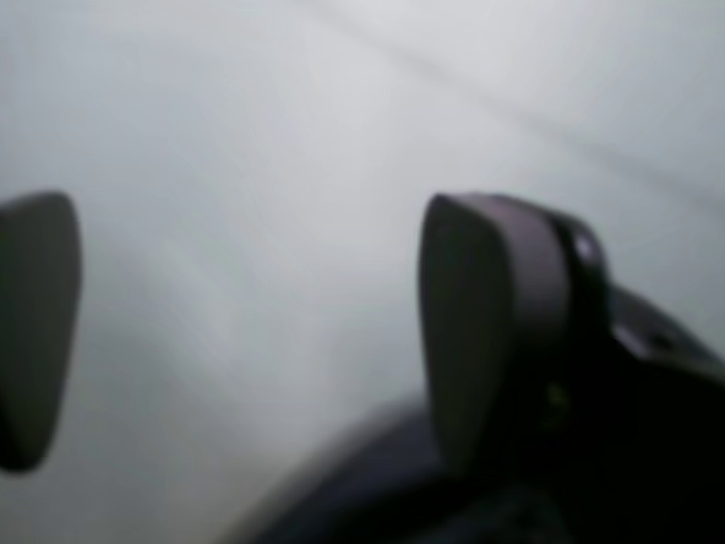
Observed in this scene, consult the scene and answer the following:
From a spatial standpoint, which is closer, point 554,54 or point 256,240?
point 256,240

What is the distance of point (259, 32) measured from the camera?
39.2 centimetres

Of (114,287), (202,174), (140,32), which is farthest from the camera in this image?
(140,32)

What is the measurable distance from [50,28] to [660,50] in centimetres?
35.8

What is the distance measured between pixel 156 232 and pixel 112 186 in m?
0.038

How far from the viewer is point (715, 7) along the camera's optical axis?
1.476 feet

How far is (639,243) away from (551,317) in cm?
27.4

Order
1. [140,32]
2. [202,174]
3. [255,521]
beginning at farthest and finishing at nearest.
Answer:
[140,32] > [202,174] > [255,521]

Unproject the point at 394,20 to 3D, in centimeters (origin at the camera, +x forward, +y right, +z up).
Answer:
(41.1, 1.7, 15.2)

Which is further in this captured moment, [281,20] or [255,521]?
[281,20]

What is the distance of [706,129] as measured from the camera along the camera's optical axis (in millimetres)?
383

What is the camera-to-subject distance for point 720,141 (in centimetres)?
37.9

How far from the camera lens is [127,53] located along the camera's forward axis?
37.0 centimetres

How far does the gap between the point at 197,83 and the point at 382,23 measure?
0.121 meters

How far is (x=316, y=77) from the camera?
1.230ft

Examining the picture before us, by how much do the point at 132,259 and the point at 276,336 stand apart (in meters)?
0.076

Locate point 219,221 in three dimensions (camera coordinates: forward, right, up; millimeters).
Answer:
(310, -69, 24)

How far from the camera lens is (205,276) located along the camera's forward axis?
291mm

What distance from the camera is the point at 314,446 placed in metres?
0.254

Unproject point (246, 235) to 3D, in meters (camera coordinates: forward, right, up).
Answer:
(0.307, -0.055, 0.017)

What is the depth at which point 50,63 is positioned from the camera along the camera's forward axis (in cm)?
35.7

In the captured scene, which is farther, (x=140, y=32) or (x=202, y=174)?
(x=140, y=32)

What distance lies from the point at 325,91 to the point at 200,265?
0.435ft
